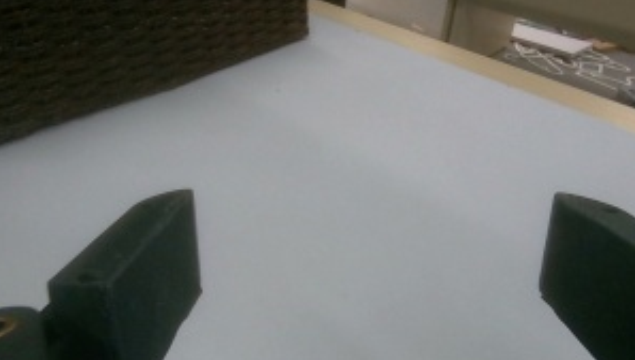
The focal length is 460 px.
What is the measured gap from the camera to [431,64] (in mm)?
487

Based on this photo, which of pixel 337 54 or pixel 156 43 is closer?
pixel 156 43

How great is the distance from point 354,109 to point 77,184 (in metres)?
0.228

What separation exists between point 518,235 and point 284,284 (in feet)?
0.498

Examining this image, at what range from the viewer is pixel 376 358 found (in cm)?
22.3

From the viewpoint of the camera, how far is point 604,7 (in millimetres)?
1450

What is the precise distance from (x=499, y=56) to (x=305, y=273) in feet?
7.168

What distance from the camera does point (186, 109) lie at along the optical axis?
0.406 metres

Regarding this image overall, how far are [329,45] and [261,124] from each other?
0.585ft

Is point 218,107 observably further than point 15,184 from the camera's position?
Yes

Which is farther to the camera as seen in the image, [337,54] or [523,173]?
[337,54]

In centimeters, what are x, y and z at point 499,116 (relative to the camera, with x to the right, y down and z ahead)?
(16.2, -5.7, 40.8)

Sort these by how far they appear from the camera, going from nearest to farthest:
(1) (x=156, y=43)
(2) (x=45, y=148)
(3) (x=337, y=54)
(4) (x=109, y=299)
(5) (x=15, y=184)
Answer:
(4) (x=109, y=299) → (5) (x=15, y=184) → (2) (x=45, y=148) → (1) (x=156, y=43) → (3) (x=337, y=54)

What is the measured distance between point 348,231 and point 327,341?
0.262 feet

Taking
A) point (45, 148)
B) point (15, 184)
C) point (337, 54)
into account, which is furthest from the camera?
point (337, 54)

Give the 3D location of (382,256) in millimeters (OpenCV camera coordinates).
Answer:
(39, 46, 275)

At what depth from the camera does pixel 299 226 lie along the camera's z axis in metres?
0.295

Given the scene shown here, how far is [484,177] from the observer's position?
0.338 meters

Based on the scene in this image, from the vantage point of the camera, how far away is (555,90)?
0.493 metres

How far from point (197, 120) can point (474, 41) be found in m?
1.866

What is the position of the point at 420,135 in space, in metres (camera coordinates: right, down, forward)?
(0.085, -0.037, 0.381)

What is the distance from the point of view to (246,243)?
282 mm

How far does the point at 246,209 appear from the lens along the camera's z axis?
1.003 feet
